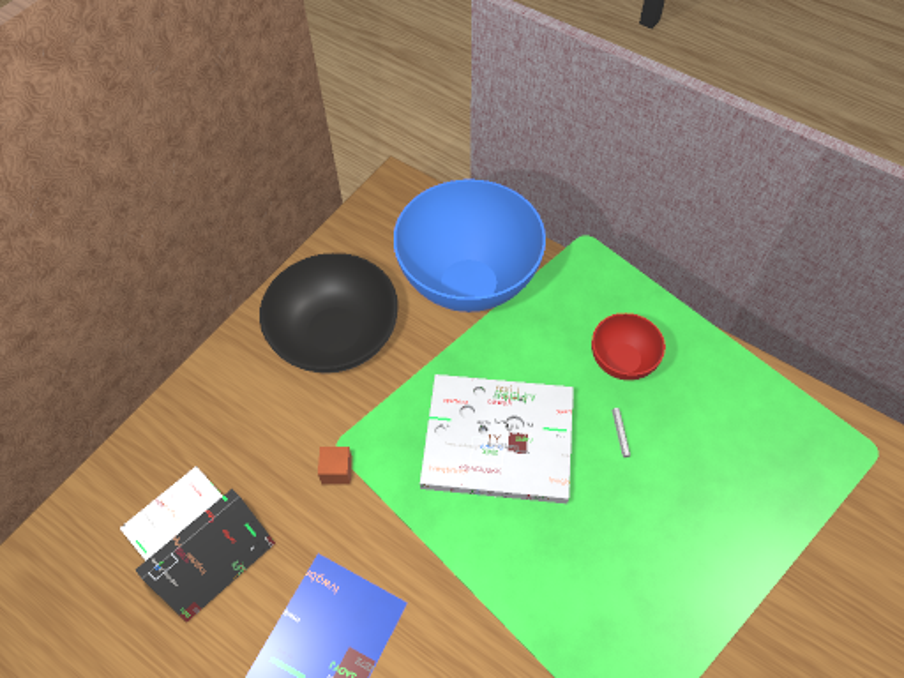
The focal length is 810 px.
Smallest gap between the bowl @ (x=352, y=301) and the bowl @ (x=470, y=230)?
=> 21 mm.
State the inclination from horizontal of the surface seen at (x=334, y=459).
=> 0 deg.
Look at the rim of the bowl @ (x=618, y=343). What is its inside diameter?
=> 81 mm.
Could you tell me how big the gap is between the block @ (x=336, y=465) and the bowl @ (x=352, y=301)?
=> 91 mm.
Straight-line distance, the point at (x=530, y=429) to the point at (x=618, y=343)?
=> 170 mm.
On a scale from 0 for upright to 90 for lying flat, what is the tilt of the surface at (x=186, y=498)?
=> 90 deg.
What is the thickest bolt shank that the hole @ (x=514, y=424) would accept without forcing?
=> 22 mm.
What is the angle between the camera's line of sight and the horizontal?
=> 59 deg.
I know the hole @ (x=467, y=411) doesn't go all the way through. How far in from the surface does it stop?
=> 8 mm.
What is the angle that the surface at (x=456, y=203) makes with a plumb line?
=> 22 deg.
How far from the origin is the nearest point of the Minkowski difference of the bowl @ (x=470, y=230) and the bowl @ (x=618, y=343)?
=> 97 mm.
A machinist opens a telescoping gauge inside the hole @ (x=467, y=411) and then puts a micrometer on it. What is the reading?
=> 18 mm.
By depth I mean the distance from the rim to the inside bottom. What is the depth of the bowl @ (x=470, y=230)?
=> 94 mm.
